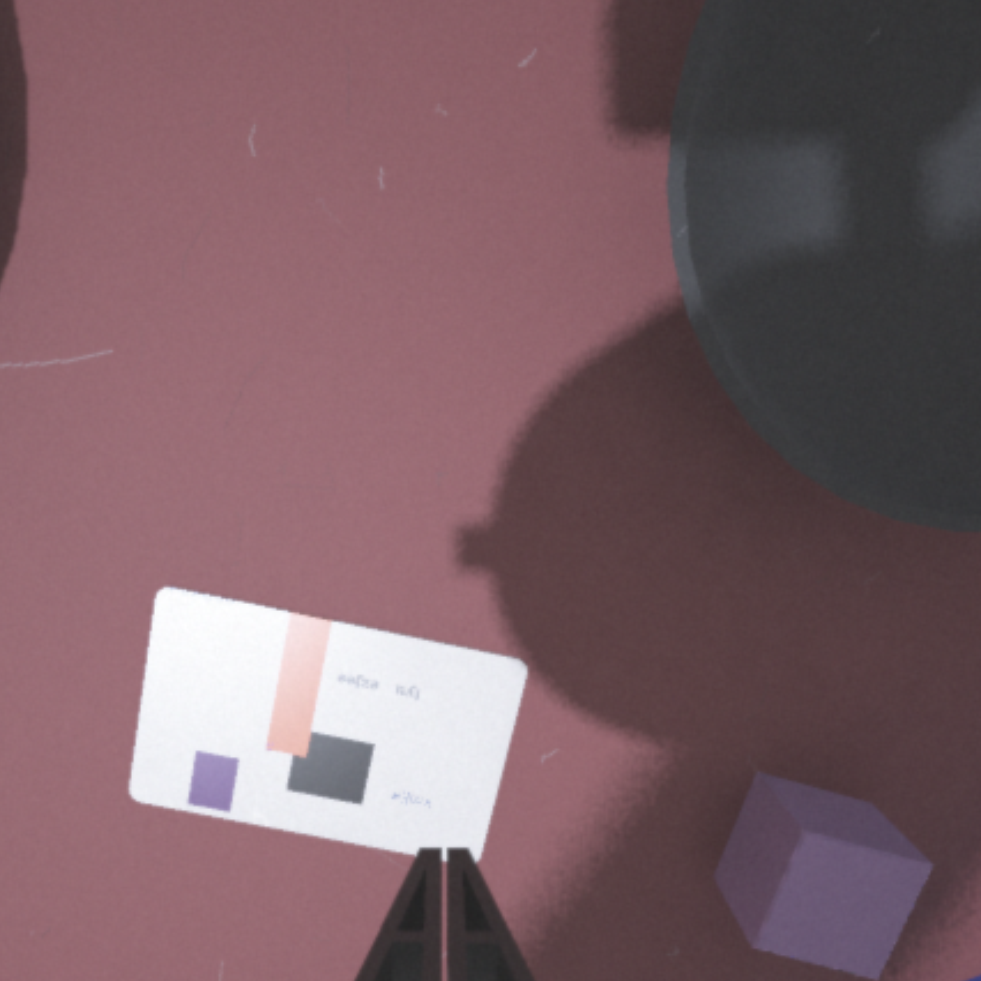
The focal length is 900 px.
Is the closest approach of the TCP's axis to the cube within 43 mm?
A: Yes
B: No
B: No
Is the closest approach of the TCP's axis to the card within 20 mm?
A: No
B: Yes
A: No
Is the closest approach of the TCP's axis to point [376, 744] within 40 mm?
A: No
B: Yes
B: Yes
